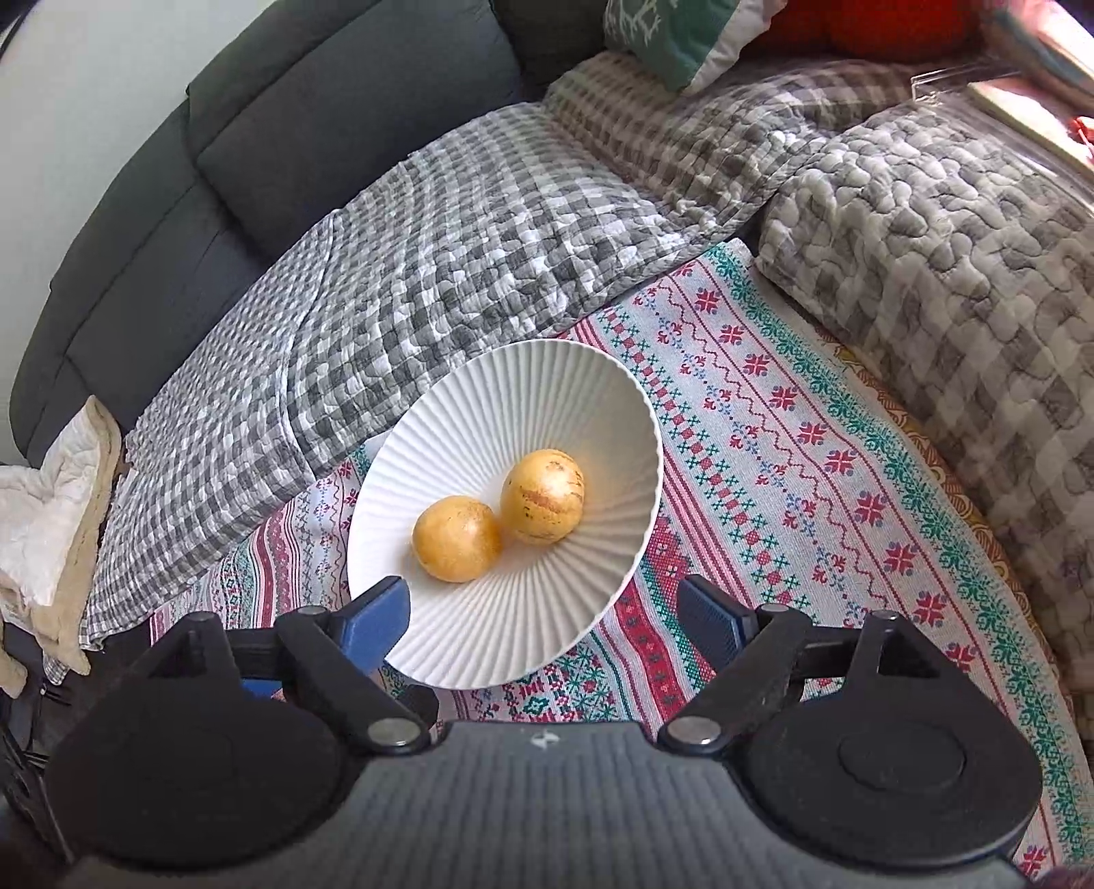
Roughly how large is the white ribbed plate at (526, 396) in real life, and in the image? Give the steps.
Real size ≈ 20.6 cm
Opposite edges: (410, 677), (599, 351)
Apparent size = √((599 - 410)² + (677 - 351)²) = 377 px
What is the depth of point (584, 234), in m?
0.336
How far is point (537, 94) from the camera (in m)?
0.629
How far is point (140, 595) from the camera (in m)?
0.528
